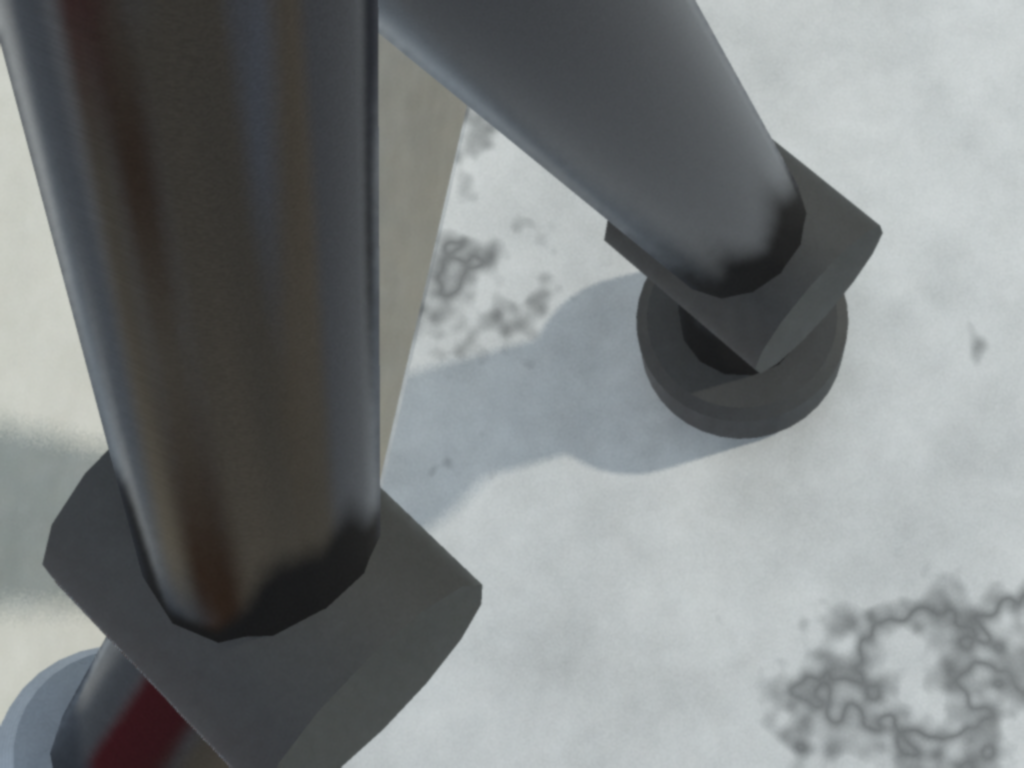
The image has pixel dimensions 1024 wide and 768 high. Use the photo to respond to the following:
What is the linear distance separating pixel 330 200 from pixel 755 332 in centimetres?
28.6

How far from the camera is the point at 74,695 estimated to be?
346 mm

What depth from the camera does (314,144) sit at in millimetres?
187

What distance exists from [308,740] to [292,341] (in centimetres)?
9.9

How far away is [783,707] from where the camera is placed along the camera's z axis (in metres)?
0.57

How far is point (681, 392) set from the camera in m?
0.57

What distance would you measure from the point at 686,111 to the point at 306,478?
0.349ft

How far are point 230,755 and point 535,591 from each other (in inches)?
12.12

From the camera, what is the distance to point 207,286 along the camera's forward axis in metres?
0.20

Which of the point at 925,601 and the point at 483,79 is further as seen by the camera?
the point at 925,601

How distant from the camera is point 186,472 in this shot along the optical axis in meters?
0.24

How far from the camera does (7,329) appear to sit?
0.51 meters

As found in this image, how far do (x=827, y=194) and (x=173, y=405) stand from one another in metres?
0.29

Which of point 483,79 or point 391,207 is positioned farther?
point 391,207

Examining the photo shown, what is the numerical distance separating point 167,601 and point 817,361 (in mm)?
331

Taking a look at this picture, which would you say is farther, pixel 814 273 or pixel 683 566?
pixel 683 566

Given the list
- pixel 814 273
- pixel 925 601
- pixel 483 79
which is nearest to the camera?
pixel 483 79

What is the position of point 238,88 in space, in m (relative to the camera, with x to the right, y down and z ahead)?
(-0.029, -0.031, 0.173)

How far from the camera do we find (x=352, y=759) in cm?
58.6

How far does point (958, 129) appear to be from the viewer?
61.5 cm

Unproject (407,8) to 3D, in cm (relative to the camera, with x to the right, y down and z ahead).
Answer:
(-1.3, -4.8, 21.1)

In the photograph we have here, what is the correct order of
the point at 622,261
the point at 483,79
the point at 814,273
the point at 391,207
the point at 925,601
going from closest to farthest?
1. the point at 483,79
2. the point at 814,273
3. the point at 925,601
4. the point at 622,261
5. the point at 391,207

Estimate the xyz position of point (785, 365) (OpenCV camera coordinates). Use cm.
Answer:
(9.4, -0.6, 56.5)
